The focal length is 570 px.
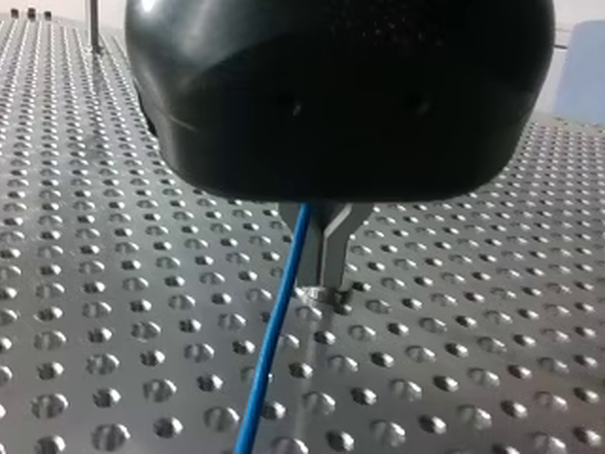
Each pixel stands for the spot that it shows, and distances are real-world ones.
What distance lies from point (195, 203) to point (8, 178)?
0.301ft

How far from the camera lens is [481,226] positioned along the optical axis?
11.67 inches

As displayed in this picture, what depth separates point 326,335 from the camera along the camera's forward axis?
0.19 meters

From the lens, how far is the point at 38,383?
153 mm

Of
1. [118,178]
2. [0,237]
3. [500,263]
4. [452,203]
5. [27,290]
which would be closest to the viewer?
[27,290]

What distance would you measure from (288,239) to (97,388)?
0.12m

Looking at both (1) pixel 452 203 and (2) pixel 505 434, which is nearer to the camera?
(2) pixel 505 434

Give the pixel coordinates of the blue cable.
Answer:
[276,331]

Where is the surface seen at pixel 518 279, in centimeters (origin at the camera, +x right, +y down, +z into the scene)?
(9.2, 2.2, 24.9)

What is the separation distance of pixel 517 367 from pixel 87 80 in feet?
1.37

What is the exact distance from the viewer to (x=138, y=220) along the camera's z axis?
0.825 feet

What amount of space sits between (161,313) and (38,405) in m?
0.05

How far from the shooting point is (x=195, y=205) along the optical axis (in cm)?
27.5

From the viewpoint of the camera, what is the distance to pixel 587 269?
27.0cm

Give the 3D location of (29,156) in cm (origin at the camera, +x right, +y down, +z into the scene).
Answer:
(-14.7, -3.8, 30.6)

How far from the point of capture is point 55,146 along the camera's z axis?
32.4cm

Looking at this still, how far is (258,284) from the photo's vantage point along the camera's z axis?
0.707ft

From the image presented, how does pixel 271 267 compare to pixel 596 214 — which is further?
pixel 596 214
